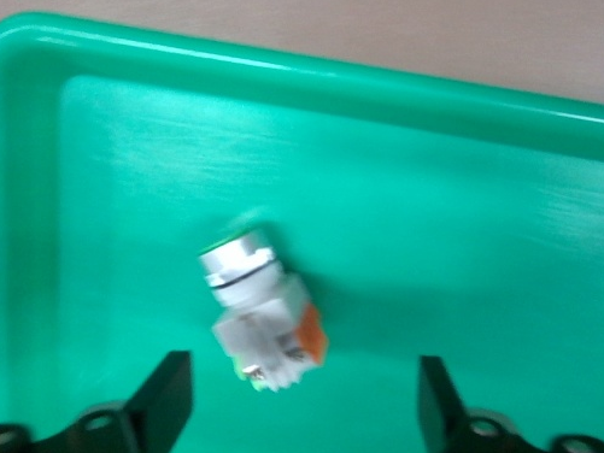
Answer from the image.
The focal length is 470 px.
Operator: how far is the point at [40, 303] from the point at [494, 54] in real life
[A] 23.1 centimeters
[B] 62.3 centimeters
[C] 102.3 centimeters
[D] 37.9 centimeters
Robot: A
Operator: how far is the point at [574, 448] from the point at [65, 280] in real life
[A] 31.6 centimeters
[B] 45.9 centimeters
[C] 66.6 centimeters
[D] 21.8 centimeters
Robot: D
Operator: how far is the point at [248, 135] from the point at [40, 134] in real life
[A] 15.9 centimeters
[B] 8.8 centimeters
Robot: B
Operator: What's the camera depth reading for the point at [494, 54]?
[A] 31.7 centimeters
[B] 18.1 centimeters
Robot: B
